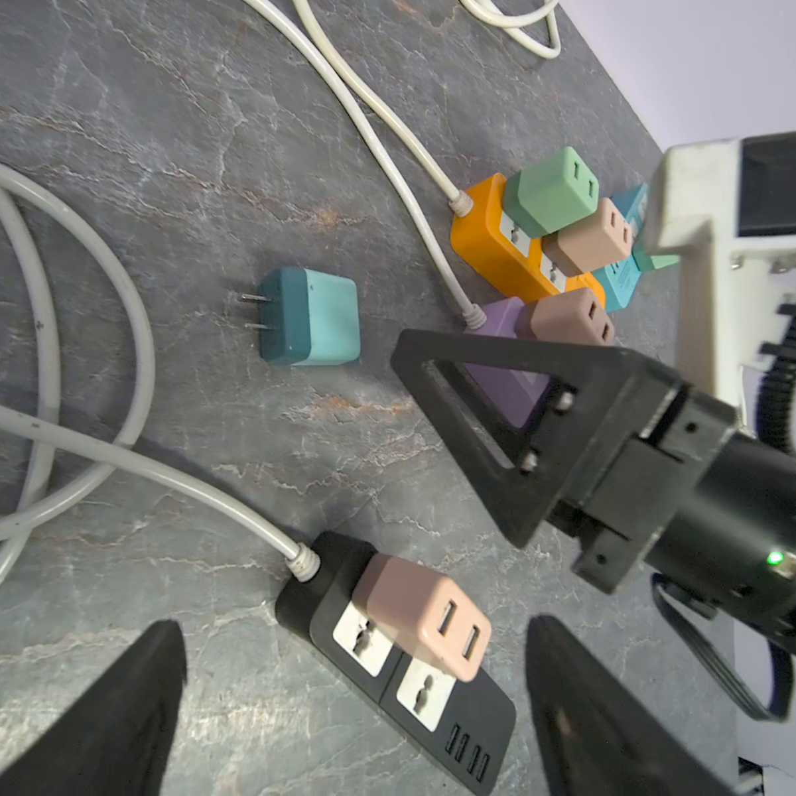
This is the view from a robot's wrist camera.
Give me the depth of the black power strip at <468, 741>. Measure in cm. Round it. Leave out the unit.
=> 24
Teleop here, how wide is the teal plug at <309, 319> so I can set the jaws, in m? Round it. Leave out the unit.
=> 0.05
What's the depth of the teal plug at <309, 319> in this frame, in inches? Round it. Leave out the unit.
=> 8
